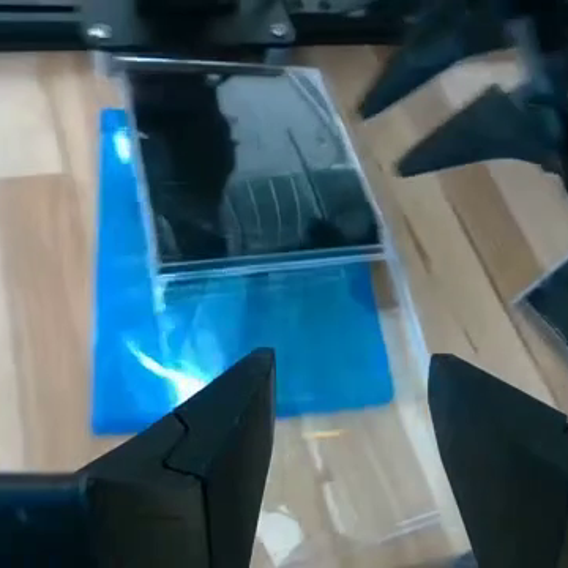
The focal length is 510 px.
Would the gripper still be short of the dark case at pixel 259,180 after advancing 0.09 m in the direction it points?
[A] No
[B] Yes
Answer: [B]
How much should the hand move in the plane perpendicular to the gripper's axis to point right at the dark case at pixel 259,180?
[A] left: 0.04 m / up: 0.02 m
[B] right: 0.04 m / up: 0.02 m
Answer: [A]
